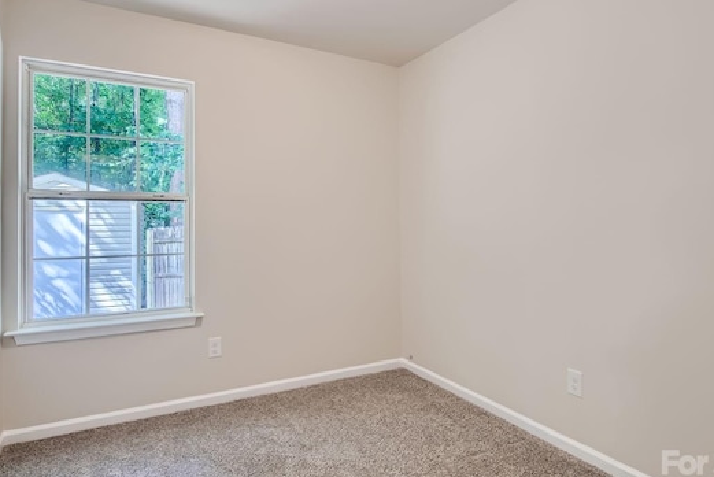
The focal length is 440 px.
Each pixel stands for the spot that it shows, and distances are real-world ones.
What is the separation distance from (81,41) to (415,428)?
2.86 m

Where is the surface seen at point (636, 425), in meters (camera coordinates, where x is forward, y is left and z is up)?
(1.92, -1.23, -0.82)

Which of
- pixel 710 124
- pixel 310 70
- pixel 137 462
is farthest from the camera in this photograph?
pixel 310 70

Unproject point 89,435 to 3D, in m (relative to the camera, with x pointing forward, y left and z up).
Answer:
(2.44, 1.46, -1.08)

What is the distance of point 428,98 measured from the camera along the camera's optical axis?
126 inches

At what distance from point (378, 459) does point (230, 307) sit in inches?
53.3

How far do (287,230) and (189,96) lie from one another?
1.06 m

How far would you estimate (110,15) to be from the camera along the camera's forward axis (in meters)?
2.55

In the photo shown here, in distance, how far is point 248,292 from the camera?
9.73 ft

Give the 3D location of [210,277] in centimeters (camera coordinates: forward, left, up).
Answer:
(284, 94, -25)

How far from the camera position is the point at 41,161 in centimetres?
247

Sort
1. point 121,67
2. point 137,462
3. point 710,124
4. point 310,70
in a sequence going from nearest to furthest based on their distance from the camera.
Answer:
1. point 710,124
2. point 137,462
3. point 121,67
4. point 310,70

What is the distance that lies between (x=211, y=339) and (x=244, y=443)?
754 millimetres

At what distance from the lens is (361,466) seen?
2101 mm

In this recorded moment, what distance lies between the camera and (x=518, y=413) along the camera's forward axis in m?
2.51

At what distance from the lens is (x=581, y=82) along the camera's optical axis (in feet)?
6.99

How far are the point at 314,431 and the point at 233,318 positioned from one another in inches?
36.0

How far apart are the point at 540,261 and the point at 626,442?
92 centimetres

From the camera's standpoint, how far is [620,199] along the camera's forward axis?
1.98 metres

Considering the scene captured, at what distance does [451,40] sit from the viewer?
296 centimetres

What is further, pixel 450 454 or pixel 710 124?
pixel 450 454

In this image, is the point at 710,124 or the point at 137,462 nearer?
the point at 710,124
